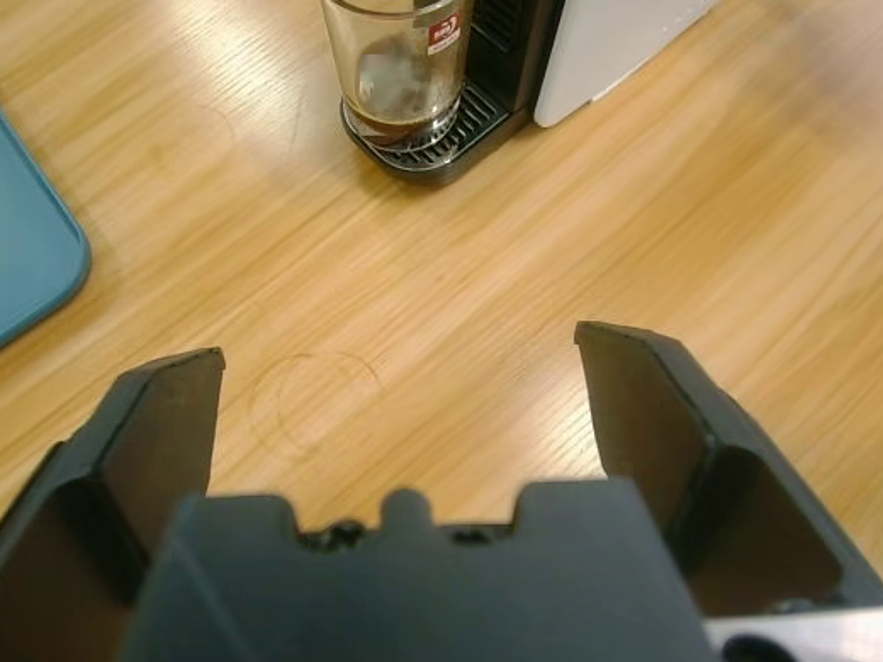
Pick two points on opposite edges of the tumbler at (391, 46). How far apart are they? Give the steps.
Physical span ≈ 6.3 cm
Endpoints: (331, 46), (467, 46)
Span in the image = 467 − 331 = 136 px
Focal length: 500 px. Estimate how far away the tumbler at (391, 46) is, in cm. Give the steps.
Distance from the camera = focal length × physical span ÷ span in the image = 500 × 6.3 ÷ 136 = 23.2 cm
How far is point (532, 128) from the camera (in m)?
0.32
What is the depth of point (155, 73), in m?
0.34
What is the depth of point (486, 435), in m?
0.27
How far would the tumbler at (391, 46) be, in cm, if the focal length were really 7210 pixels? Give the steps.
Distance from the camera = focal length × physical span ÷ span in the image = 7210 × 6.3 ÷ 136 = 334.0 cm
